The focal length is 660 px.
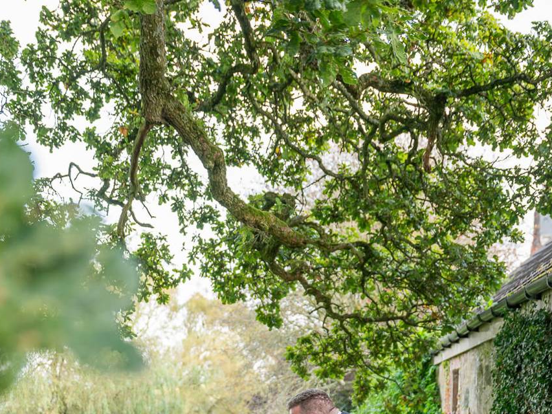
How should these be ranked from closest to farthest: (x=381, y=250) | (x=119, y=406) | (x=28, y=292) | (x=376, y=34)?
(x=28, y=292), (x=376, y=34), (x=381, y=250), (x=119, y=406)

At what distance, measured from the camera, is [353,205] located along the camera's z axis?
8.92 metres

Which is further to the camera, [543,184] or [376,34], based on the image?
[543,184]

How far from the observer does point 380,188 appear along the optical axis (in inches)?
358

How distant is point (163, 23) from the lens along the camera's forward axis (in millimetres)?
5692

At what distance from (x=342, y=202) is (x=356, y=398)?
481 cm

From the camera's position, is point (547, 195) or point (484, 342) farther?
point (484, 342)

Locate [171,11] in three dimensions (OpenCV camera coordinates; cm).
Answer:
(-137, -256, 856)

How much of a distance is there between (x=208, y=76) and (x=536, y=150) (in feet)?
14.4

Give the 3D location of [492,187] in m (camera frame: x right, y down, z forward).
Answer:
(2.77, -0.24, 8.45)

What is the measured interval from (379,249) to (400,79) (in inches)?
104

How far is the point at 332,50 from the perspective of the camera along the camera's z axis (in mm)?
3707

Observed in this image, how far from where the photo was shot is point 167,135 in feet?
32.1

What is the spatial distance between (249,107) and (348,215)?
2054 mm

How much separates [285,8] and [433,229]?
578 centimetres

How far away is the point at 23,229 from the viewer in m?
0.48

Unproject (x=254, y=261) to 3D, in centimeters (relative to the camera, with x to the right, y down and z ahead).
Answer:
(-28, 71, 857)

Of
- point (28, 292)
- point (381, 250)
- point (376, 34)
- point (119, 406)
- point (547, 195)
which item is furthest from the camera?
point (119, 406)

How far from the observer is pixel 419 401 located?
15753mm

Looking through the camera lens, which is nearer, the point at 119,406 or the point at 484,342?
the point at 484,342

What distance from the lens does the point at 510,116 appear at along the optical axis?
8.60 m

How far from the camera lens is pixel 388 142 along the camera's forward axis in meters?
9.41

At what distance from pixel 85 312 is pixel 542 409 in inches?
319
